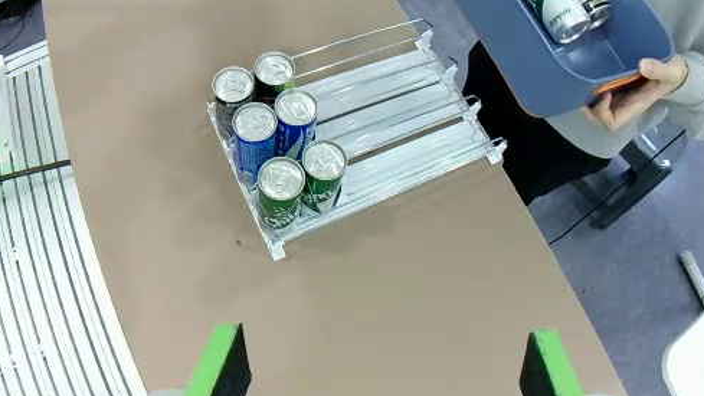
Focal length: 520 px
1. 2.2 cm wide hole, the green can at (280, 174) pass or not
no
2. In this picture, how far from the camera is the green can at (280, 174)?
56.2 cm
